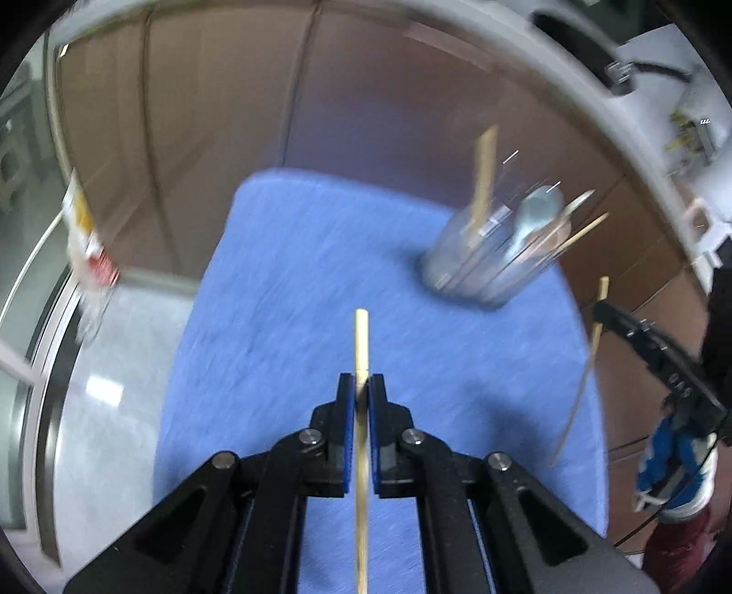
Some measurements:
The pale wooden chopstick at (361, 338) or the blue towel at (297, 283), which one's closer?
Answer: the pale wooden chopstick
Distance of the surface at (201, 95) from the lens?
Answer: 25.6 cm
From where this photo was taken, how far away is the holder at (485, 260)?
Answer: 27.3 cm
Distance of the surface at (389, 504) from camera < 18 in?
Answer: yes
